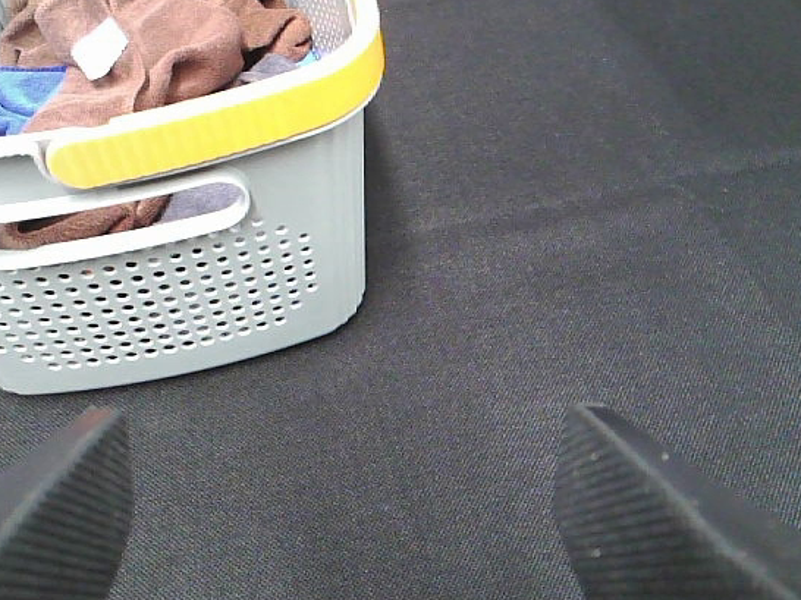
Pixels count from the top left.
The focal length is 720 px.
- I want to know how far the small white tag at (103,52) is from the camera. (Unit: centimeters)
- I'd estimate 44.1 cm.
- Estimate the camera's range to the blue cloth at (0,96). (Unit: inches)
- 18.7 in or so.
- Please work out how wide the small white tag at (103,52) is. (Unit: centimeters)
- Around 3.5 cm, I'd say.
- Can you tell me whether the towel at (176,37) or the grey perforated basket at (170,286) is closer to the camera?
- The grey perforated basket is nearer the lens.
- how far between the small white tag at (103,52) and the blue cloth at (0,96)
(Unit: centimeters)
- About 8.6 cm, straight-line.
